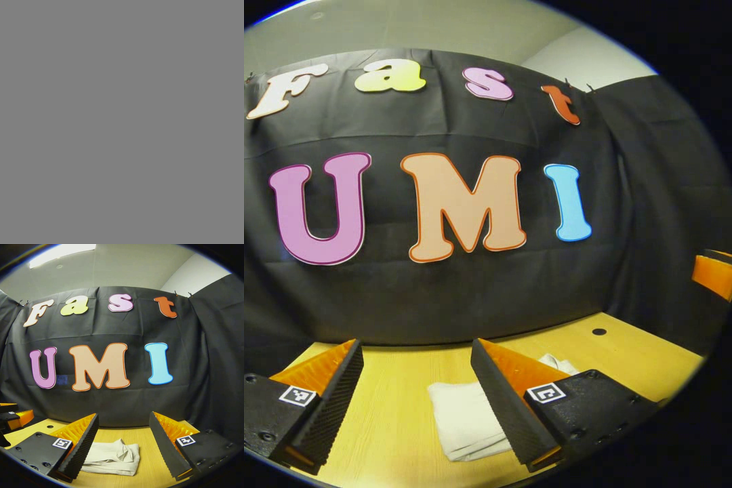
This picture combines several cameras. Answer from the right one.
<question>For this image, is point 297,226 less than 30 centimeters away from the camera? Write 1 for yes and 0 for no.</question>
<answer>0</answer>
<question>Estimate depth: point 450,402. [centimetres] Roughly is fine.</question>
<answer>39 centimeters</answer>
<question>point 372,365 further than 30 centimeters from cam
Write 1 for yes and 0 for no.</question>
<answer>1</answer>
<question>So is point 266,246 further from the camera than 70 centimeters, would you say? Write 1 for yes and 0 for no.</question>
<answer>0</answer>
